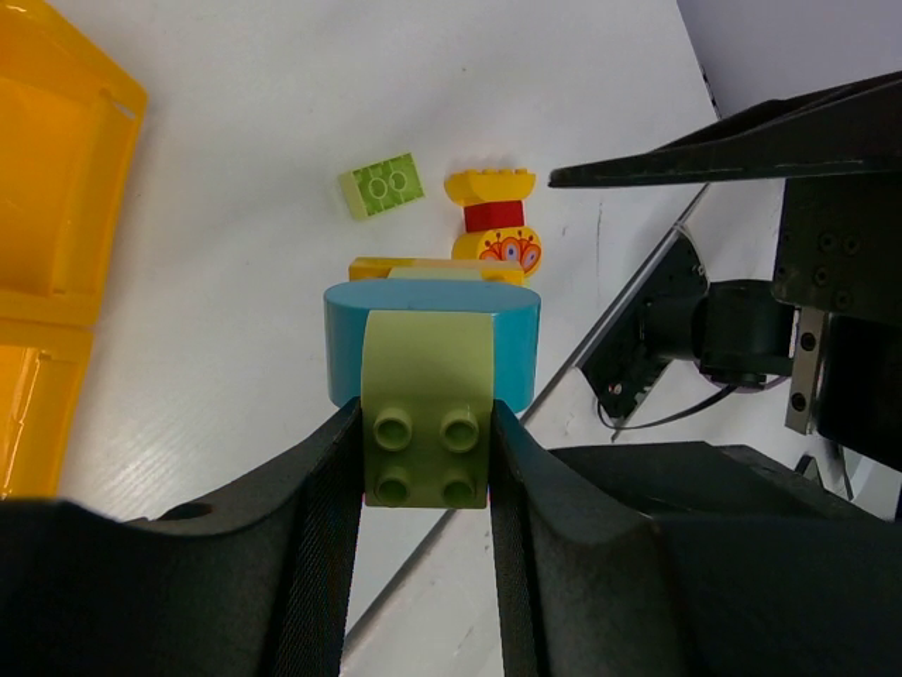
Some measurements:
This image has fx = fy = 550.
from the camera's view, the orange-yellow plastic tray @ (71, 106) is, relative to the yellow lego @ (474, 186), on the left.
Carrying the light green brick @ (374, 189) to the orange-yellow plastic tray @ (71, 106) means a horizontal move to the left in the frame.
the yellow lego @ (474, 186) is the destination; in depth from the camera, the orange-yellow plastic tray @ (71, 106) goes farther
